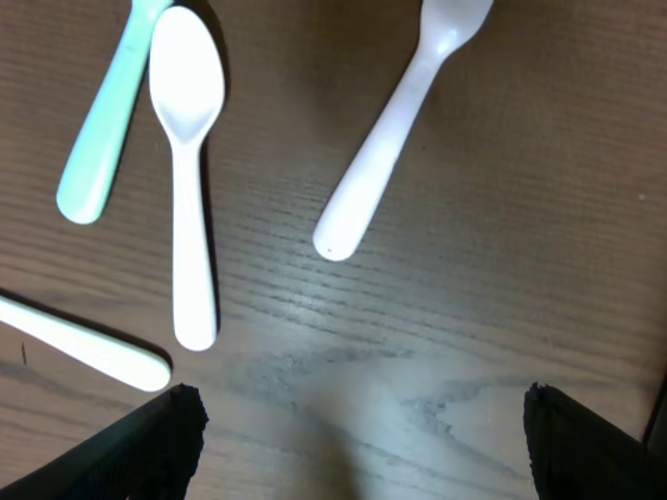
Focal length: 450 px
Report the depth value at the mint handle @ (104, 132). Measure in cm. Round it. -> about 21 cm
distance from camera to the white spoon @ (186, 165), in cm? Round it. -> about 21 cm
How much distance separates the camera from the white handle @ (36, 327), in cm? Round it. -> about 24 cm
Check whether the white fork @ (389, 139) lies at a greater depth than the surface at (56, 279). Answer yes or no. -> no
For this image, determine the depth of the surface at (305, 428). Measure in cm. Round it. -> about 25 cm
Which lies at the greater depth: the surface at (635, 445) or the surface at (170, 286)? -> the surface at (170, 286)
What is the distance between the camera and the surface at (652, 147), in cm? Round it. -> about 20 cm
